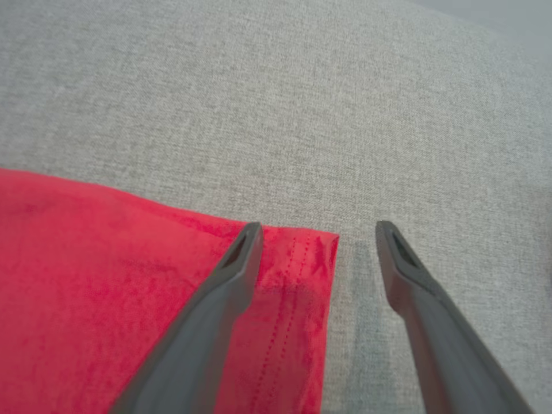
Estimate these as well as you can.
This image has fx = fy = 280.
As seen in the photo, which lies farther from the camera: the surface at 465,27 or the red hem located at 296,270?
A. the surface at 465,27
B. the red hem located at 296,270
A

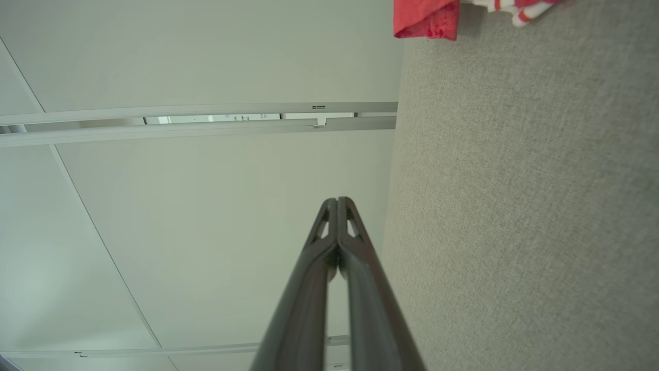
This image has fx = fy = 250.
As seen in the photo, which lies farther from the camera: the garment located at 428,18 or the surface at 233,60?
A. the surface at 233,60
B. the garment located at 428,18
A

